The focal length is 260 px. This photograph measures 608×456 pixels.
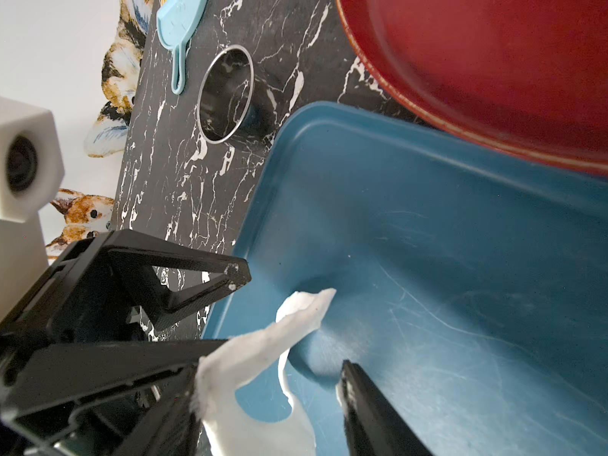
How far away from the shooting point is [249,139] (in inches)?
8.83

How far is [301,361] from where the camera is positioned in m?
0.184

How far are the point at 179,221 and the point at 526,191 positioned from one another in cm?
31.4

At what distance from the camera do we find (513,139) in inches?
4.70

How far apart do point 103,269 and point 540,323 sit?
0.210m

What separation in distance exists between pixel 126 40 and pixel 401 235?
574mm

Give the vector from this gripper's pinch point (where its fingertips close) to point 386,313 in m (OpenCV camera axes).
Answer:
(0.058, -0.006, 0.060)

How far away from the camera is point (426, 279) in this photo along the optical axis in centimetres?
14.4

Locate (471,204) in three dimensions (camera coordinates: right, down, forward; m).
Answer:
(0.079, -0.010, 0.135)

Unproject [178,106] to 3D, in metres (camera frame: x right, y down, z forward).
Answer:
(-0.169, -0.151, 0.322)

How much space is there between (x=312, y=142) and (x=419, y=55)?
76 mm

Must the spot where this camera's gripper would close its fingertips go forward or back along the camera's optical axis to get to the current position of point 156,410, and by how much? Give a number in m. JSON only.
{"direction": "back", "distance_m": 0.028}

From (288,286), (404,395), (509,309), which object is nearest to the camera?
(509,309)

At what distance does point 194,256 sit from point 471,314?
5.91 inches

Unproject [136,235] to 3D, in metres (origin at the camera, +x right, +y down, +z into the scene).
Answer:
(-0.106, 0.005, 0.149)

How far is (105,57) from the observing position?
0.420 m

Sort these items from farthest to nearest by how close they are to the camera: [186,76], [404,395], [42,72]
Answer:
[42,72] → [186,76] → [404,395]

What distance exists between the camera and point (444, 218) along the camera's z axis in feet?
0.463

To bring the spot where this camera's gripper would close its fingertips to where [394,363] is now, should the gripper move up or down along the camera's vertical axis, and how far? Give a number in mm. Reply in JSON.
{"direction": "down", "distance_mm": 19}

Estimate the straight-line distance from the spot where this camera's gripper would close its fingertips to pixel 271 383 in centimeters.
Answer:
12.2

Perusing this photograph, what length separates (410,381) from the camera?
0.474 feet

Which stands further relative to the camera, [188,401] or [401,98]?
[401,98]

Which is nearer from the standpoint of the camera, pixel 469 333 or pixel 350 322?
pixel 469 333

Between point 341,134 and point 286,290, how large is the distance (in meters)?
0.112

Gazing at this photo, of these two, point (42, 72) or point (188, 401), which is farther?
point (42, 72)

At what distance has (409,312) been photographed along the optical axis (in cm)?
14.7

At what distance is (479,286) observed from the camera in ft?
0.430
